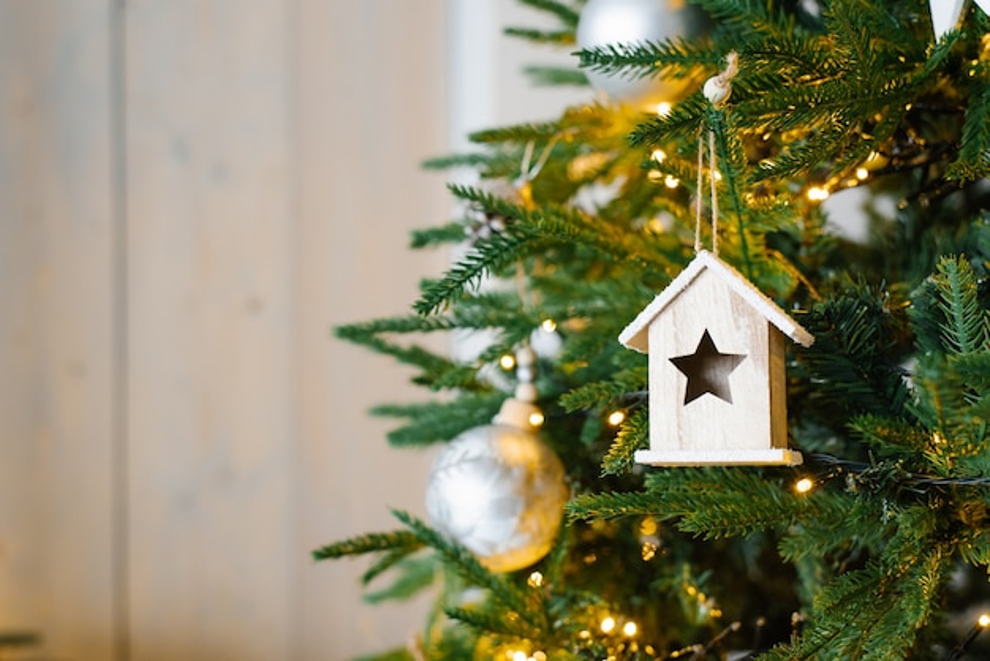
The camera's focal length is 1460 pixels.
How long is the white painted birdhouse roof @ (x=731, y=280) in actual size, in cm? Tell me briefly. Judging from the image, the white painted birdhouse roof @ (x=731, y=280) is about 7.5 cm long.
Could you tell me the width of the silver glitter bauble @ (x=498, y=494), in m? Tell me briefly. The real-world width of the silver glitter bauble @ (x=498, y=494) is close to 0.069 m.
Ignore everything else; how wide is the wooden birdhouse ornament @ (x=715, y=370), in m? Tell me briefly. In reality, the wooden birdhouse ornament @ (x=715, y=370) is 0.090 m wide.
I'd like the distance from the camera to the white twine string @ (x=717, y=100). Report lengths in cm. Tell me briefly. Along the camera's viewing axis, the white twine string @ (x=717, y=100) is 59.7 cm out.
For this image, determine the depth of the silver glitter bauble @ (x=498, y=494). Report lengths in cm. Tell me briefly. The silver glitter bauble @ (x=498, y=494) sits 70.6 cm from the camera.
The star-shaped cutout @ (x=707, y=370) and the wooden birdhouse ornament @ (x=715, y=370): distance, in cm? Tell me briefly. The 3D distance between the star-shaped cutout @ (x=707, y=370) and the wooden birdhouse ornament @ (x=715, y=370) comes to 0.3 cm.
